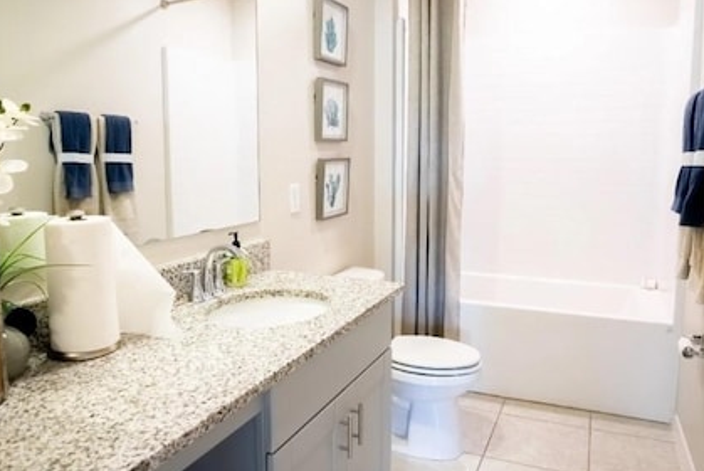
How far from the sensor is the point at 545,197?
3.45 meters

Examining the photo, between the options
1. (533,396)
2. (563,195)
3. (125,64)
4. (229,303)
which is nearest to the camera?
(125,64)

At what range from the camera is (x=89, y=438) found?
2.79 feet

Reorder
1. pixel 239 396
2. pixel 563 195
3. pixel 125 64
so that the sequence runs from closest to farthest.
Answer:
pixel 239 396, pixel 125 64, pixel 563 195

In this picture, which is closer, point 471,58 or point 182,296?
point 182,296

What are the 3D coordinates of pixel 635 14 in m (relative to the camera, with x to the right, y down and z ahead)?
(1.65, -1.28, 3.12)

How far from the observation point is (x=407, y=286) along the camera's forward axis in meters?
2.83

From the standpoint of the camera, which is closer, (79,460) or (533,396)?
(79,460)

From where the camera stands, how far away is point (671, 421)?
2619 millimetres

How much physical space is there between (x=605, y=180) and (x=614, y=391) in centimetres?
126

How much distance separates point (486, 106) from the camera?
11.7 feet

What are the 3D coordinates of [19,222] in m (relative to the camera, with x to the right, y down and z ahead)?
(-0.68, -0.03, 1.14)

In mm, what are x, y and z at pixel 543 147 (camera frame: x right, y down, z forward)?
(1205, -556, 3416)

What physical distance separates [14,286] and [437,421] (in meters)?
1.74

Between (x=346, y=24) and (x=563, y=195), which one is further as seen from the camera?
(x=563, y=195)

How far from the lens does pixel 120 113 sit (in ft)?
4.66

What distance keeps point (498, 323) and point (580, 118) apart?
1.40m

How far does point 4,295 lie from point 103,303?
0.23 meters

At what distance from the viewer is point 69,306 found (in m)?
1.12

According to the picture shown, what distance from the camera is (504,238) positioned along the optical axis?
3.58 m

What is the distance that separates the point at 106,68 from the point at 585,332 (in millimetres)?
2404

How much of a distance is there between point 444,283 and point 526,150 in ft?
3.97

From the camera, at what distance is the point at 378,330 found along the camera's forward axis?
171 centimetres
